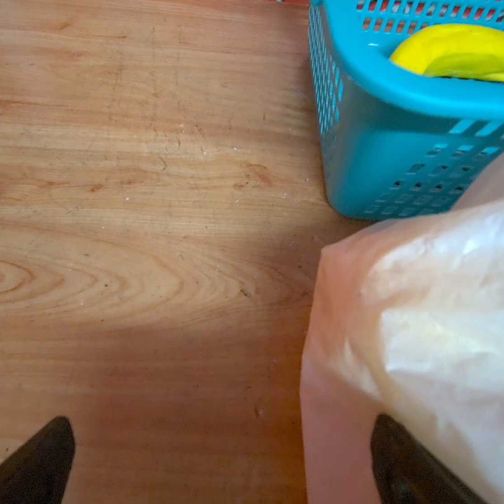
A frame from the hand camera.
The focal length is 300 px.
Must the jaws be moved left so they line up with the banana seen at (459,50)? no
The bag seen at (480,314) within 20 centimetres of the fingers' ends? yes
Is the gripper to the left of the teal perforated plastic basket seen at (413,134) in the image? yes
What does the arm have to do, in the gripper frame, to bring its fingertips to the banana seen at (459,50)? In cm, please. 19.8 centimetres right, 11.8 centimetres up, 22.7 centimetres forward
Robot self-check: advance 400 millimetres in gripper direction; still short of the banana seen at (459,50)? no
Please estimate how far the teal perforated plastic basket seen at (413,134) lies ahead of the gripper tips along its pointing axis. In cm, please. about 7.1 centimetres
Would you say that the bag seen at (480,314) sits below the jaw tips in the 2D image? no
